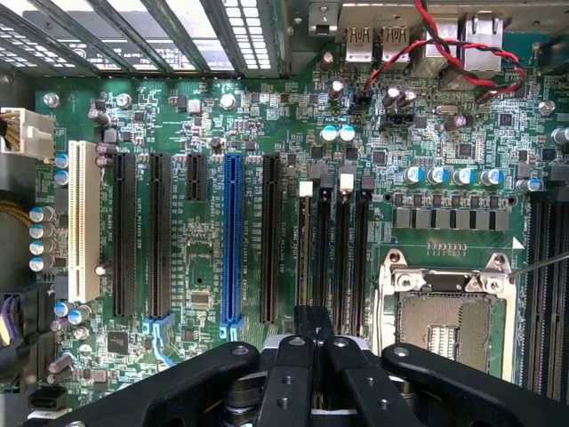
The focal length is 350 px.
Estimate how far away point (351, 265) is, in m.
0.191
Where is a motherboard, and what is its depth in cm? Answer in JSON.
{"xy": [236, 202], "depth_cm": 18.4}
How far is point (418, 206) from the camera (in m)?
0.189
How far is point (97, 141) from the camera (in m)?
0.194
